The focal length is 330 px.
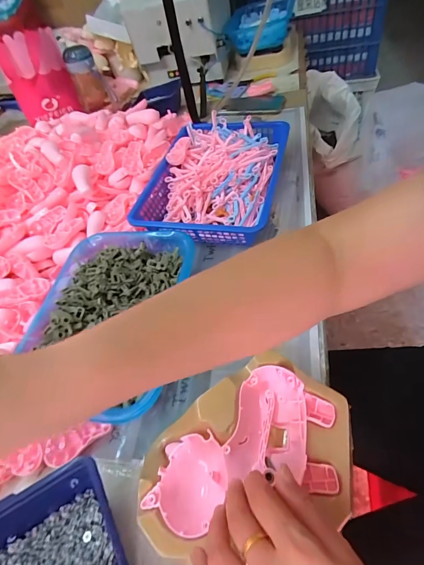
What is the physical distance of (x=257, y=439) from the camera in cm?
31.6

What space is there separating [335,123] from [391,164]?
0.961 feet

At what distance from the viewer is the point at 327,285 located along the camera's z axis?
0.24 metres

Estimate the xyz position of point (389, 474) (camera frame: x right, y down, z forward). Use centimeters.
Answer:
(25.1, 26.9, 47.7)

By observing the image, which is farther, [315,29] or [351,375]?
[315,29]

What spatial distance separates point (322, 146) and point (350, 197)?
12.98 inches

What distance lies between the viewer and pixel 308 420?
0.32 metres

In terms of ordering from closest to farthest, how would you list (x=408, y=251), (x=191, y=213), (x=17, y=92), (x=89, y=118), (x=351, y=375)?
(x=408, y=251) → (x=351, y=375) → (x=191, y=213) → (x=89, y=118) → (x=17, y=92)

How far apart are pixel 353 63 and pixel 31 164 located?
1.30m

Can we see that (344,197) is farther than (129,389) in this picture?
Yes

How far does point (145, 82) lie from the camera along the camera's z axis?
93.0 centimetres

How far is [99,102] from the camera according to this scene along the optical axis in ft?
2.73

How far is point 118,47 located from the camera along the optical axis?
2.716 feet

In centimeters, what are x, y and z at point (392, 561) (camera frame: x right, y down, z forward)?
(21.9, 33.7, 41.5)

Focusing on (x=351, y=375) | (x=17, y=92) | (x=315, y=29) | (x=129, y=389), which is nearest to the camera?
(x=129, y=389)

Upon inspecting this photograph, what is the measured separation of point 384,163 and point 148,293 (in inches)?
44.09

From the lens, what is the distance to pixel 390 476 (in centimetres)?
47.7

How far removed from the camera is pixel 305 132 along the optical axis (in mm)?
666

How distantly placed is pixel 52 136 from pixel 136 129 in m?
0.15

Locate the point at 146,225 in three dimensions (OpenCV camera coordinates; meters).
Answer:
(-0.096, -0.085, 0.490)

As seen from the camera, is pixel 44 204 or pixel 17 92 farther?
pixel 17 92

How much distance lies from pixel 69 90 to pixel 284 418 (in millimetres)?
846

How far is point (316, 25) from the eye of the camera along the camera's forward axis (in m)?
1.14
